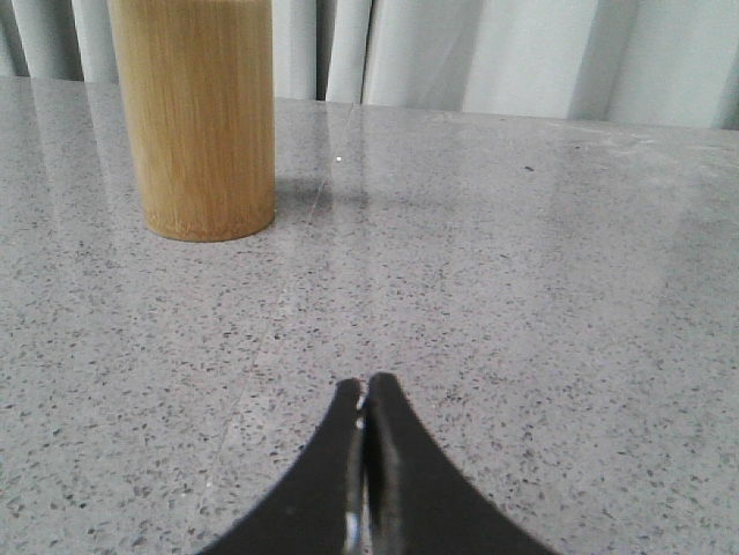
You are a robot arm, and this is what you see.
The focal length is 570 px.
1. Tell me how far the end effector's fingertips are from the bamboo holder at <193, 57>.
8.9 inches
